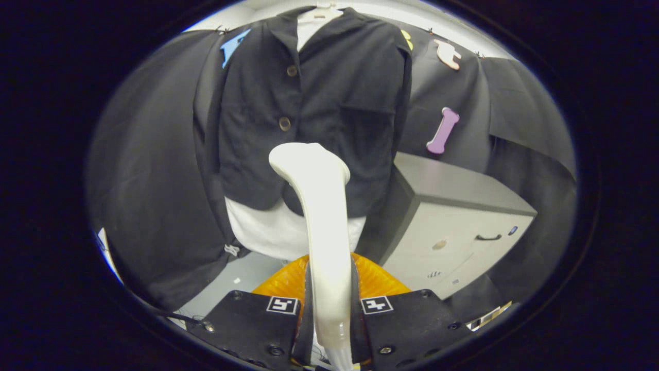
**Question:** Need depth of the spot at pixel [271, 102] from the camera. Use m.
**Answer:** roughly 0.244 m

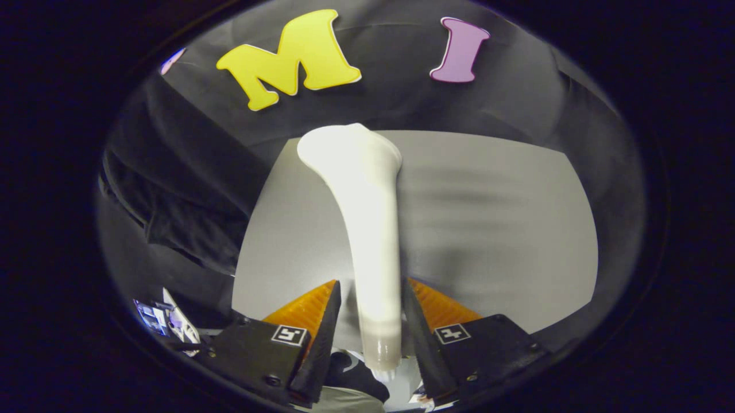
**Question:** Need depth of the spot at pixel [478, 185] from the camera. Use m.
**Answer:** roughly 0.171 m

